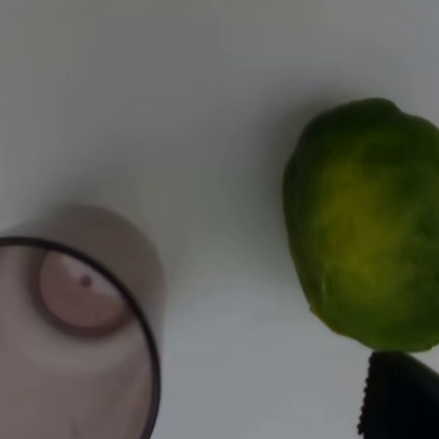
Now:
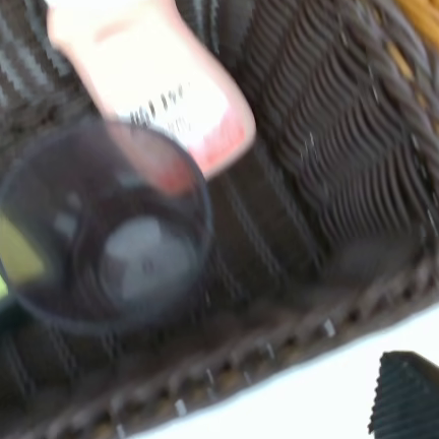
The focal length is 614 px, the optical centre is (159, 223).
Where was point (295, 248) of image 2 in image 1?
out of view
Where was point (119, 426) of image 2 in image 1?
out of view
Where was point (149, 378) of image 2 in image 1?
out of view
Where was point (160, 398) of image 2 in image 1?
out of view
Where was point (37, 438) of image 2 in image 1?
out of view
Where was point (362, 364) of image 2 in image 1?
out of view
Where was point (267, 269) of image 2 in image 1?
out of view
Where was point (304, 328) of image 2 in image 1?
out of view
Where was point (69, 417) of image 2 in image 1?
out of view
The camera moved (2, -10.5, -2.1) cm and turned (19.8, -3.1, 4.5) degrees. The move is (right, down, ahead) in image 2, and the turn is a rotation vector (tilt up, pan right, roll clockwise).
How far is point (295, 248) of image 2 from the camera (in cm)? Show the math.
In image 1: out of view, so can't triangulate
Estimated depth ≈ 26.1 cm
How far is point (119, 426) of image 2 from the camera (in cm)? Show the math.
In image 1: out of view, so can't triangulate
Estimated depth ≈ 16.0 cm
